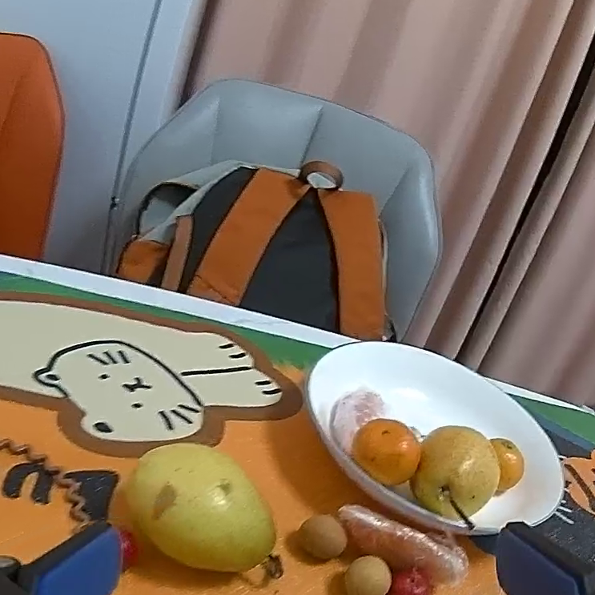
Question: Grasp planning: width of the large yellow-green pomelo @ (190, 497)? Reply in plain English.
Answer: Approximately 7.8 cm.

Question: How far apart, point to point, are the pear @ (457, 476) and the large yellow-green pomelo @ (190, 497)? Reply in plain English.
Answer: 15.8 cm

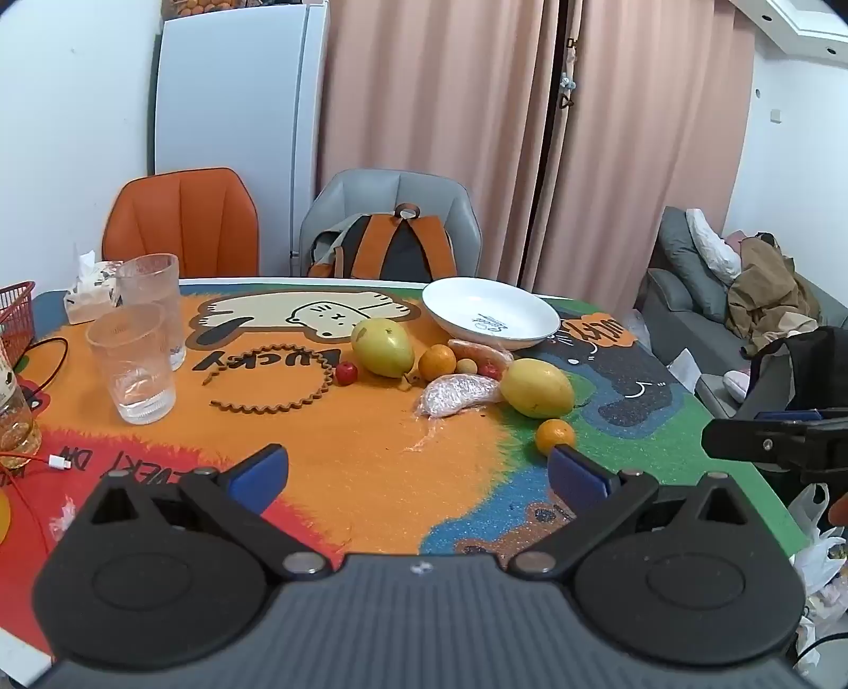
Question: Grasp planning: width of the fruit @ (534, 386)? Reply in plain English.
Answer: Approximately 5.8 cm.

Question: How far apart, point to point, are the orange-strapped backpack @ (407, 247) and the fruit @ (534, 386)? Reply in plain English.
Answer: 62.1 cm

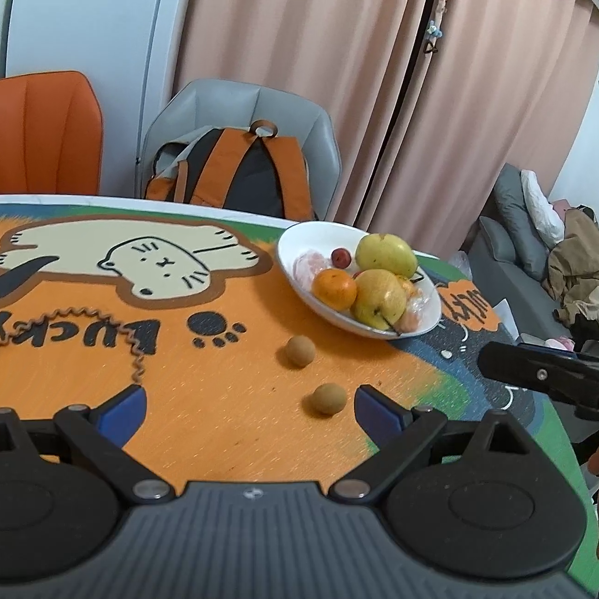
Question: Grasp planning: width of the small tan round fruit @ (300, 348)? Reply in plain English.
Answer: Approximately 2.7 cm.

Question: How far apart, point to point, are the white plate @ (315, 236) and the yellow fruit @ (387, 252)? Reply in plain English.
Answer: 9.3 cm

